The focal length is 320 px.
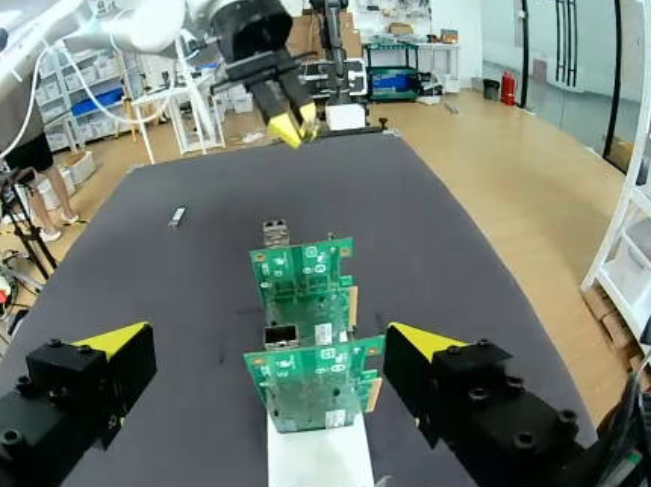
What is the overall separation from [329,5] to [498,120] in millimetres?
2229

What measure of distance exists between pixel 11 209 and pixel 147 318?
159.1 centimetres

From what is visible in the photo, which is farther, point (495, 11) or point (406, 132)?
point (495, 11)

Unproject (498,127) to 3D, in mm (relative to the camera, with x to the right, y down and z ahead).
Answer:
(1827, -1129, 2795)

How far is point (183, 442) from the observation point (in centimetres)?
22.0

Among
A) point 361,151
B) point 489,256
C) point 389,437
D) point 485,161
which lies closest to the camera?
point 389,437

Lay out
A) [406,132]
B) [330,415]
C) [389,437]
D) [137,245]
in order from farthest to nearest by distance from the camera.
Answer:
[406,132] > [137,245] > [389,437] > [330,415]

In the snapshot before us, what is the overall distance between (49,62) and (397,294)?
17.059 feet

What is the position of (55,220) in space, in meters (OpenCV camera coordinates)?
(-2.296, -0.153, 2.017)

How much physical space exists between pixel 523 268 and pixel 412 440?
144.4cm

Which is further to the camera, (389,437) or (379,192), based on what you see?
(379,192)

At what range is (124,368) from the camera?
0.249ft

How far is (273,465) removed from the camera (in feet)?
0.654

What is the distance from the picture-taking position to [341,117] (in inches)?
93.63

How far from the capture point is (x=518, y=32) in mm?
2944

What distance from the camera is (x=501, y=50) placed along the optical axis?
3377 mm

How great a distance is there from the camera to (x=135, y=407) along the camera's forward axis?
242 millimetres

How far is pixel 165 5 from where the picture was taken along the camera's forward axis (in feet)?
0.936

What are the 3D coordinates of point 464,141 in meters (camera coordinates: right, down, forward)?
(1.254, -0.869, 2.552)

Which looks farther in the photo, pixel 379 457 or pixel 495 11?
pixel 495 11

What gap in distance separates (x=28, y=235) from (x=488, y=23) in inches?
214.94

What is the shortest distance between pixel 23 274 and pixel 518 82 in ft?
18.382

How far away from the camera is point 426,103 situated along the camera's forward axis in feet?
11.552
